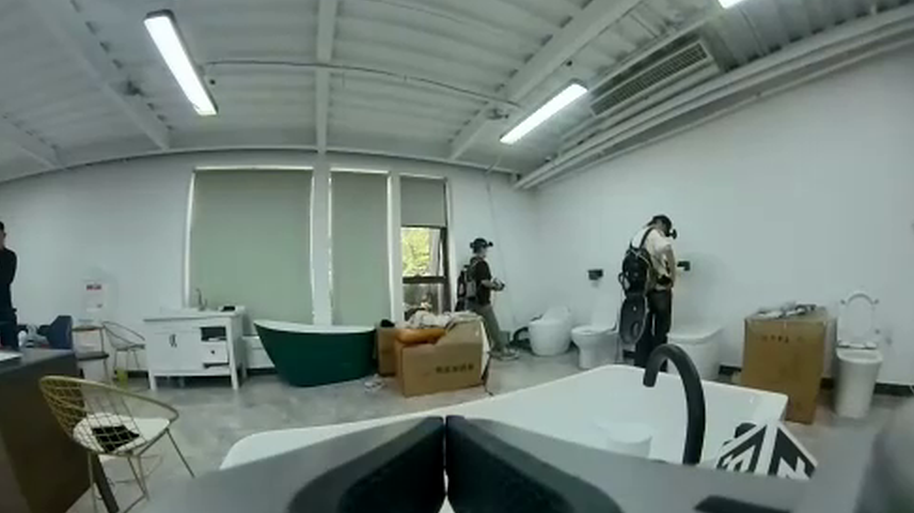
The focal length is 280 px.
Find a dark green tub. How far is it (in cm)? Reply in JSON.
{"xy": [318, 350], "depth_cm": 254.0}
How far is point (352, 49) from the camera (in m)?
1.805
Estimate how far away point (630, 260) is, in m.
2.202
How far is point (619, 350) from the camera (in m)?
2.628
